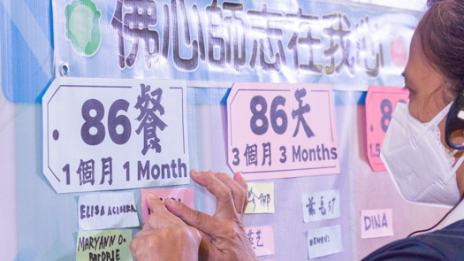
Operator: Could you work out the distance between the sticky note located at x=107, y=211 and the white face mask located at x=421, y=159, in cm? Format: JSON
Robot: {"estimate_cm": 41.3}
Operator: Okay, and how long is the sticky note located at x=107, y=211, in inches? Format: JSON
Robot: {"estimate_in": 3.1}
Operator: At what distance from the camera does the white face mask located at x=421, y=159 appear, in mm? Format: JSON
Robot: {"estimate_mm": 1018}
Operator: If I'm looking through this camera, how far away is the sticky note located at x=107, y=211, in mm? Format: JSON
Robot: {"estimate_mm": 1037}
